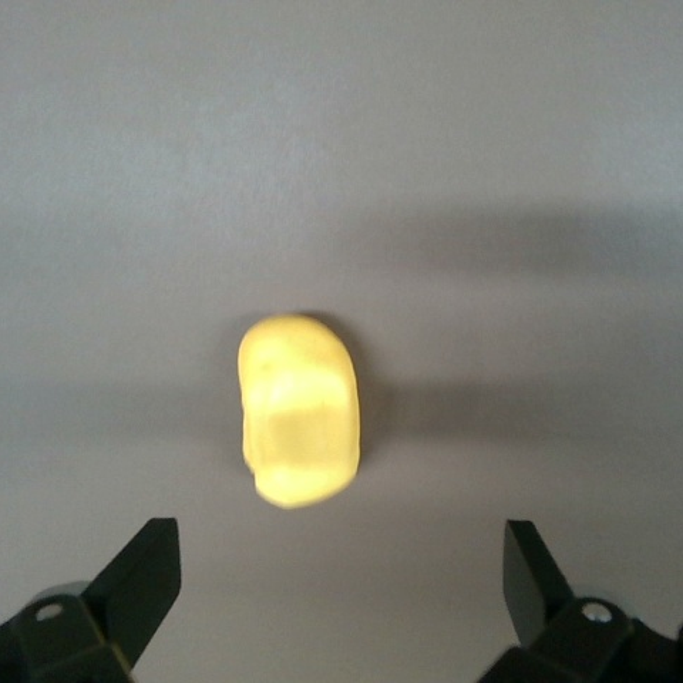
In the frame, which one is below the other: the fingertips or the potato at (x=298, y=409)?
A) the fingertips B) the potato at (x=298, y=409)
A)
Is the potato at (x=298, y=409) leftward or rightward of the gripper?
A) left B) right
A)
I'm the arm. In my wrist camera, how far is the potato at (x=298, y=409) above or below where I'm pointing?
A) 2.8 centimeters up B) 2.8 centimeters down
A)
